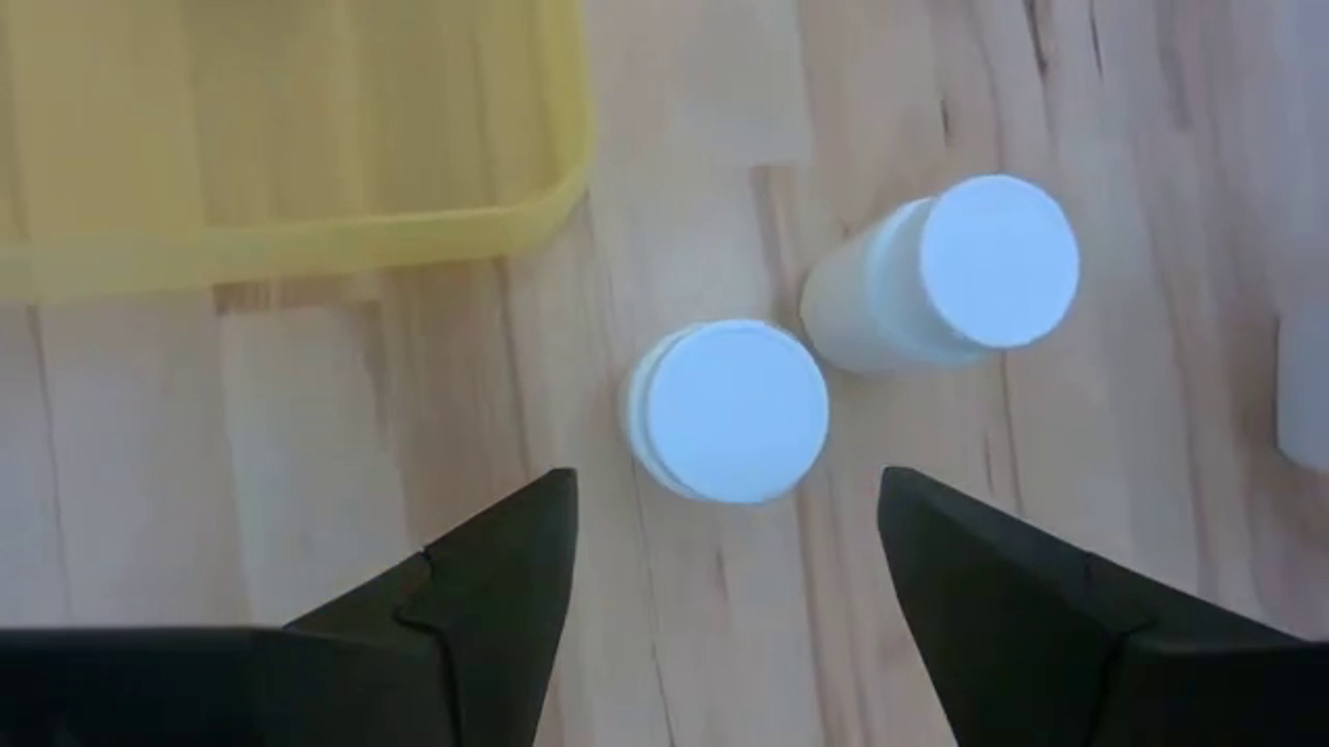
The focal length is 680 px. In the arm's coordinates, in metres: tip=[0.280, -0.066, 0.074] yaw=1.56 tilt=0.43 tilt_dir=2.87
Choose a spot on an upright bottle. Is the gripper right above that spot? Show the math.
Upright bottle: at (727, 407)
Where the gripper would land: (713, 482)
Offset right in the picture ≈ 0.003 m
Offset up in the picture ≈ 0.014 m
Picture right, in the arm's axes = (cos(yaw), sin(yaw)) = (cos(1.56), sin(1.56)) = (0.011, 1.000)
Picture up, in the arm's axes = (-sin(yaw), cos(yaw)) = (-1.000, 0.011)
Move = offset right · picture right + offset up · picture up = 0.003 · (0.011, 1.000) + 0.014 · (-1.000, 0.011) = (-0.014, 0.003) m
Goal = tip + move = (0.280, -0.066) + (-0.014, 0.003) = (0.266, -0.063) m
Distance to move = √((-0.014)² + 0.003²) = 0.014 m
Lined up (within 0.02 m)? 0.014 < 0.02, so yes
